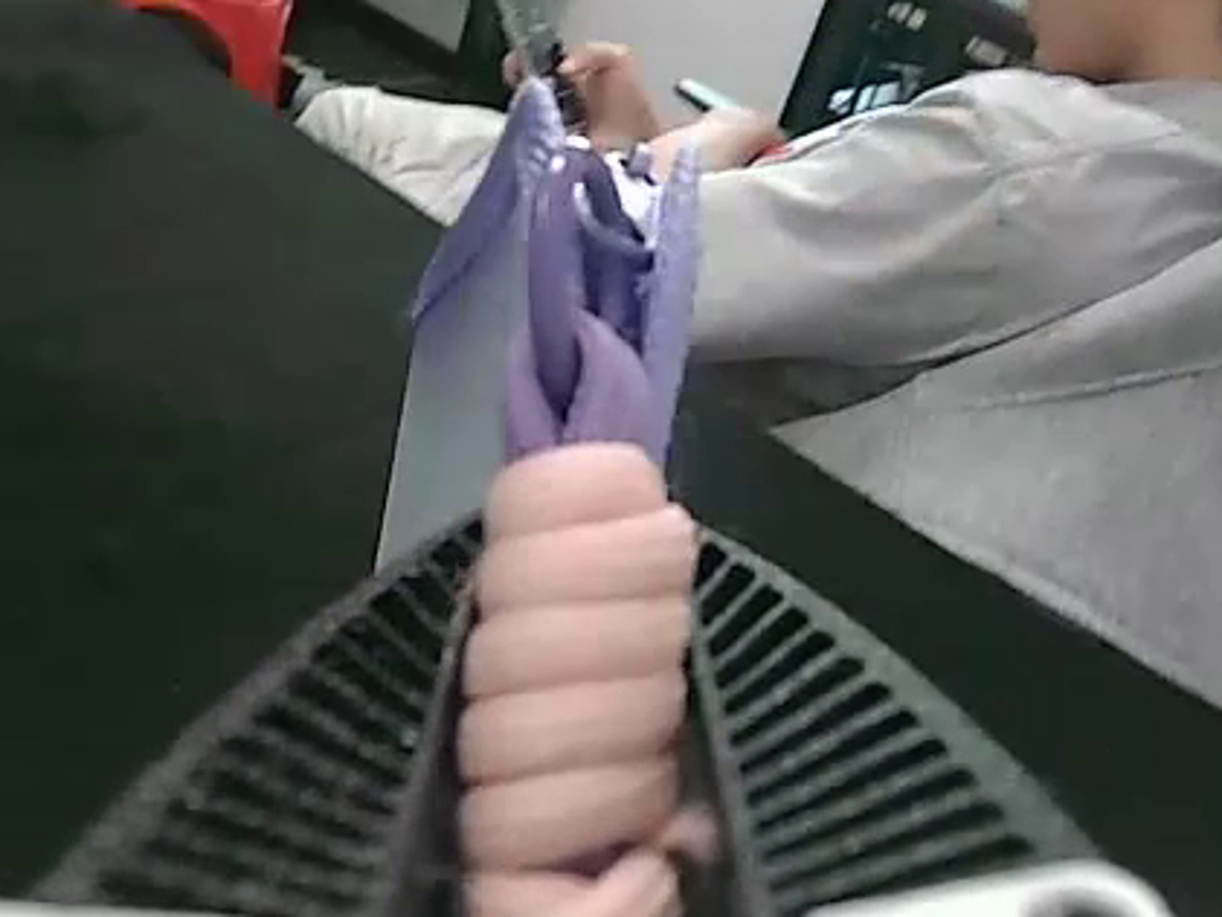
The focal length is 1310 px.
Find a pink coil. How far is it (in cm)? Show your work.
Location: (570, 721)
Edge pixels: (461, 735), (681, 726)
Apparent span = sqrt((681 - 461)**2 + (735 - 726)**2) = 220 px
Real span ~ 1.8 cm
Distance = focal length * real span / apparent span = 1310 * 1.8 / 220 = 10.7 cm
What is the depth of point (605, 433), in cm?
12.0
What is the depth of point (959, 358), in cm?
65.2
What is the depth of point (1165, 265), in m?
0.624
